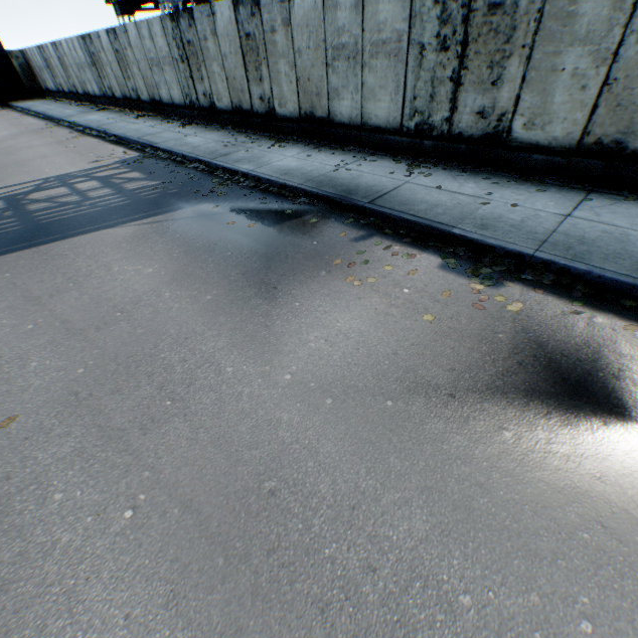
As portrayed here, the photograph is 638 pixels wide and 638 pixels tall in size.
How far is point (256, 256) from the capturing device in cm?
532

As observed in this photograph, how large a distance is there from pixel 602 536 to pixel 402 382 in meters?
1.71

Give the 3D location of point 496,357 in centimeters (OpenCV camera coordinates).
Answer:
(185, 41, 336)

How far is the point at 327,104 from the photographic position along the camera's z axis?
897cm

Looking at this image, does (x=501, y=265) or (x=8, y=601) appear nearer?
(x=8, y=601)

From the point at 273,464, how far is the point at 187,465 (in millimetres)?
737

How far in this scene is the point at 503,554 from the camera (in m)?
2.12

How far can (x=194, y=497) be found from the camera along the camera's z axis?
253cm

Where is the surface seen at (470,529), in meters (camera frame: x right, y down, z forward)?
(1.05, 1.47, 2.24)

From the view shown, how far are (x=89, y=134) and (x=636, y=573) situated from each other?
20776 millimetres

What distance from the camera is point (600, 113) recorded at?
5371 mm

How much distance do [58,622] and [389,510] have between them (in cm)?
225

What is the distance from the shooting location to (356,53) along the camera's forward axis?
7.70 metres

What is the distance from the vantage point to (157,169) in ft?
31.7

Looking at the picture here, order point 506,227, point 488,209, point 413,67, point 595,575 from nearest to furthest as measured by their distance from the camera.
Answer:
point 595,575, point 506,227, point 488,209, point 413,67

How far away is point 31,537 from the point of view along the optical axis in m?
2.40

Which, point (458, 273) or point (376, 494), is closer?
point (376, 494)

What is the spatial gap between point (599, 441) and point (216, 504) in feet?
10.2

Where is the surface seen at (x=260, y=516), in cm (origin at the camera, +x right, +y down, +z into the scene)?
(-44, 148, 240)

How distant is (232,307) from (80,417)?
2016 mm

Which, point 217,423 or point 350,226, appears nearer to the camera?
point 217,423

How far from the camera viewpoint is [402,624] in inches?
75.2

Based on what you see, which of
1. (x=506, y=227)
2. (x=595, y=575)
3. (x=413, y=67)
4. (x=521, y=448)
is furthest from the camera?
(x=413, y=67)
